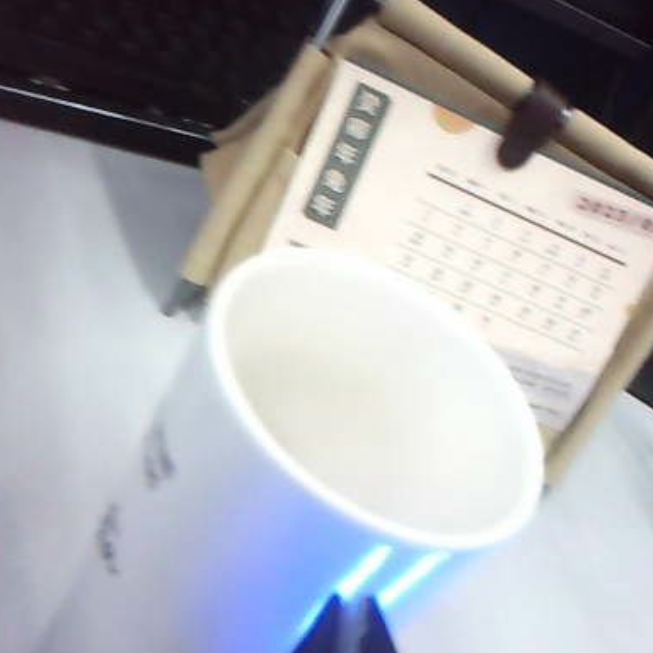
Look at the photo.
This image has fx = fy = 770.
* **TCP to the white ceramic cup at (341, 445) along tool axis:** 0.111 metres
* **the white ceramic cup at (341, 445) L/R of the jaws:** left
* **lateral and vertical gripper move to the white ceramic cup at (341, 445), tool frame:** left 0.017 metres, down 0.067 metres
